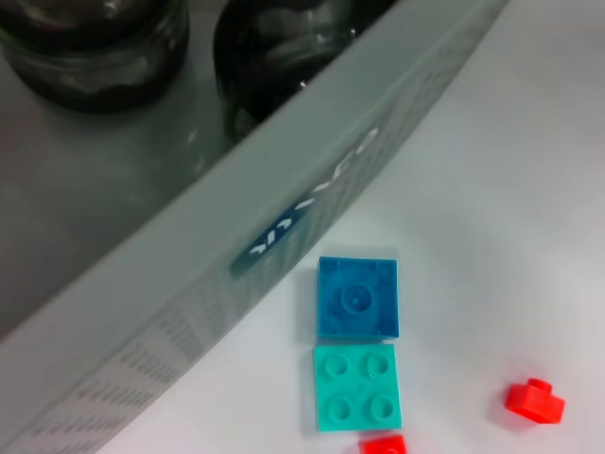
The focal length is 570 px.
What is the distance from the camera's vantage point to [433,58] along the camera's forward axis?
0.094 m

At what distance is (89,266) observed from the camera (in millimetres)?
229

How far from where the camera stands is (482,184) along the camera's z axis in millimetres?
259

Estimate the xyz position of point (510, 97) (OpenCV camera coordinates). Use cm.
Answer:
(10.1, -6.3, 27.5)

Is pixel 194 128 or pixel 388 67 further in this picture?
pixel 194 128

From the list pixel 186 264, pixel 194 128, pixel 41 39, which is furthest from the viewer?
pixel 194 128

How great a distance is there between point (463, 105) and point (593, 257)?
8.9cm

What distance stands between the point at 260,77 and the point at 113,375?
114 millimetres

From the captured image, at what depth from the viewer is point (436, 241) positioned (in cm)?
24.9

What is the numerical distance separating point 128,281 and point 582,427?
21.8cm

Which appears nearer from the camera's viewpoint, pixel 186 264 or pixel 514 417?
pixel 186 264

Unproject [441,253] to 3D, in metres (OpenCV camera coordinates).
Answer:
(0.062, 0.009, 0.248)

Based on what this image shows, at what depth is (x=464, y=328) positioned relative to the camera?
0.783 ft

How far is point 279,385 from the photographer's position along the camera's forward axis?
226 mm

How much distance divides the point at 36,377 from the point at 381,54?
67 mm

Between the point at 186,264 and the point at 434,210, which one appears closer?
the point at 186,264

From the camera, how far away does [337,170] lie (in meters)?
0.143

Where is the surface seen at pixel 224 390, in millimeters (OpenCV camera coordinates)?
(-28, 62, 223)

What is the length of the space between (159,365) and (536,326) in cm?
16.2

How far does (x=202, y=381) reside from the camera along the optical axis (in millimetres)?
223

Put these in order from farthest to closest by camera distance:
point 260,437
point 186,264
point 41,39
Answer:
point 260,437, point 41,39, point 186,264

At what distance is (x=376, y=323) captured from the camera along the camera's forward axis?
22.7 centimetres
